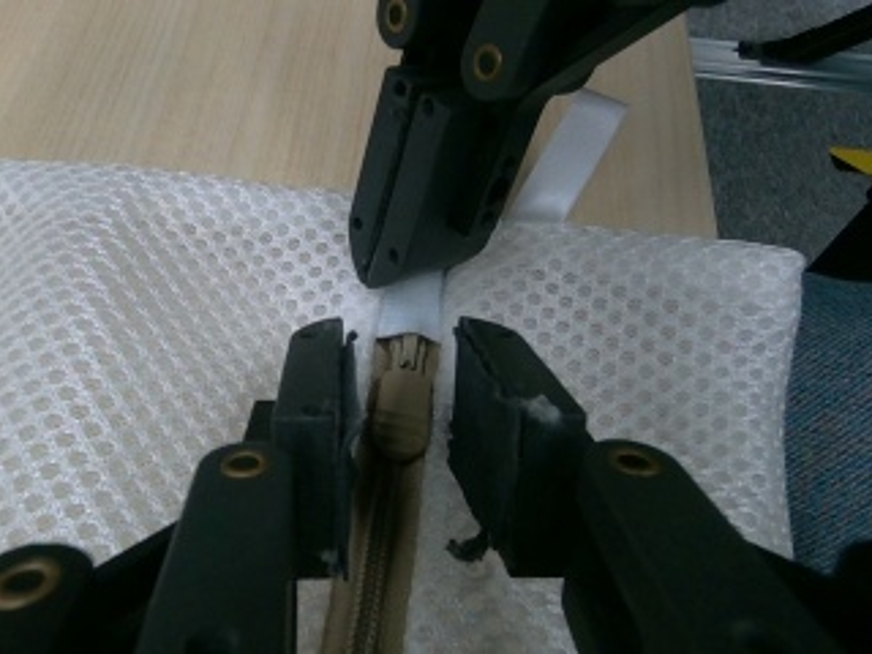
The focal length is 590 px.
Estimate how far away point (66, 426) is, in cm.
10.6
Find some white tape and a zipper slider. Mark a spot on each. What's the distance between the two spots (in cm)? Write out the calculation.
White tape: at (410, 301), depth ≈ 11.7 cm
Zipper slider: at (401, 401), depth ≈ 10.1 cm
Difference across the image ≈ 1.8 cm
Depth difference = 11.7 − 10.1 = 1.6 cm
Total distance = √(difference across the image² + depth difference²) = √(1.8² + 1.6²) = 2.4 cm
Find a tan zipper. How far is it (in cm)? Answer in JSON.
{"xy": [377, 543], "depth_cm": 10.5}
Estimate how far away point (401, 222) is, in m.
0.105
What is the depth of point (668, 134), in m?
0.145
